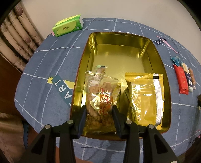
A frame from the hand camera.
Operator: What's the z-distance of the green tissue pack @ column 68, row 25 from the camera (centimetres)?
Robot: Roughly 24 centimetres
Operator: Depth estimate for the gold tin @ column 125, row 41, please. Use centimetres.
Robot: Roughly 19 centimetres
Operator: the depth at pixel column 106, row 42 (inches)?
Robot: Roughly 8 inches
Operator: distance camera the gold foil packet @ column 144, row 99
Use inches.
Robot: Roughly 4 inches
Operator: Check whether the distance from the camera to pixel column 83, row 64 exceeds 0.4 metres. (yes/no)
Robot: No
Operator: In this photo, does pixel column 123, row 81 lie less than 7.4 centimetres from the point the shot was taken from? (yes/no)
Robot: No
